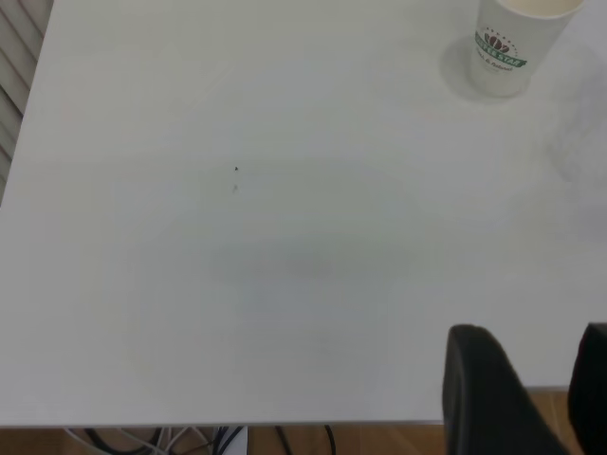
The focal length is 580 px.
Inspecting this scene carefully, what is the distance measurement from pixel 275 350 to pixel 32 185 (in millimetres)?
290

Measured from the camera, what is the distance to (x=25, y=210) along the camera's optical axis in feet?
1.817

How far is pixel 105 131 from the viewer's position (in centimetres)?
59.1

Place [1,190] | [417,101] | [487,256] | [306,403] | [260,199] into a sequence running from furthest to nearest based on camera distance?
[1,190] > [417,101] > [260,199] > [487,256] > [306,403]

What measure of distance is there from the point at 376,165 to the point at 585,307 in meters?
0.223

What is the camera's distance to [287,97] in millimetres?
602

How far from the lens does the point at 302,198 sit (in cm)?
55.0

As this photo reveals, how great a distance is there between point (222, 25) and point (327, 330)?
1.207 ft

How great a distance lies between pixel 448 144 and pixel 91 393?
39.3 cm

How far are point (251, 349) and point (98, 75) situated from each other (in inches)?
13.63

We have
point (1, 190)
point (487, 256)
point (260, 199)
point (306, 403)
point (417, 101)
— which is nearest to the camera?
point (306, 403)

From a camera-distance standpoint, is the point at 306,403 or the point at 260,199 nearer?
the point at 306,403

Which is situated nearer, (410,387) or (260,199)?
(410,387)

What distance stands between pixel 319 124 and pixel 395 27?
0.152 metres

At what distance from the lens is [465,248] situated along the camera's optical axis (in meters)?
0.521

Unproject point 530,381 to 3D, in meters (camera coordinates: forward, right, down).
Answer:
(0.470, 0.177, 0.118)

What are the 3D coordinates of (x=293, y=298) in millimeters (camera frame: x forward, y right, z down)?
(507, -14, 56)

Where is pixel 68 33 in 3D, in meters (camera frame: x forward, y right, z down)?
(0.650, -0.267, -0.223)

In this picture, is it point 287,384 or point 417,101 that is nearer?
point 287,384

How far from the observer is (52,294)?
0.516 m

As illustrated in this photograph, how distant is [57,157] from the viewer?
0.579 metres

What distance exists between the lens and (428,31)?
2.080 feet

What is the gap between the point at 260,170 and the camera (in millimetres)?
565
